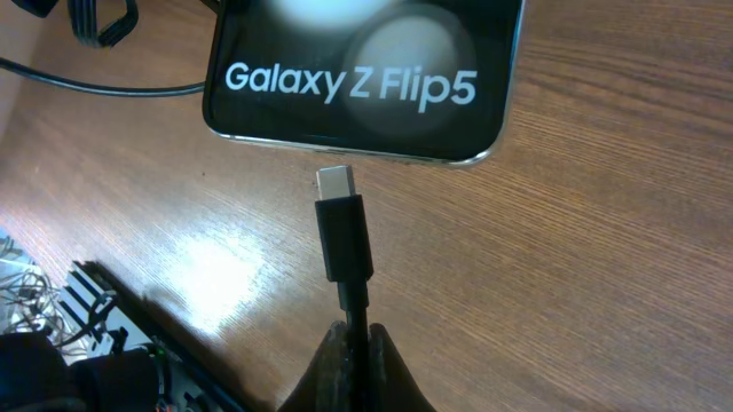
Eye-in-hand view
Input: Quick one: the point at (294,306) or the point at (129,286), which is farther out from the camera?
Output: point at (129,286)
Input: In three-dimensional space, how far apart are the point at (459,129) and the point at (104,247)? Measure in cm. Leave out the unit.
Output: 50.6
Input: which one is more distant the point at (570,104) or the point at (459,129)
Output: point at (570,104)
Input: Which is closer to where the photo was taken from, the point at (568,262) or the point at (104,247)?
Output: point at (568,262)
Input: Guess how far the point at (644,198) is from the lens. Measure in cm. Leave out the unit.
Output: 22.3
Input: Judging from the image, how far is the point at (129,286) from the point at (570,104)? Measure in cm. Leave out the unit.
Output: 46.6
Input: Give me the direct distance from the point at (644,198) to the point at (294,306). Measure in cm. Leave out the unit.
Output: 26.4
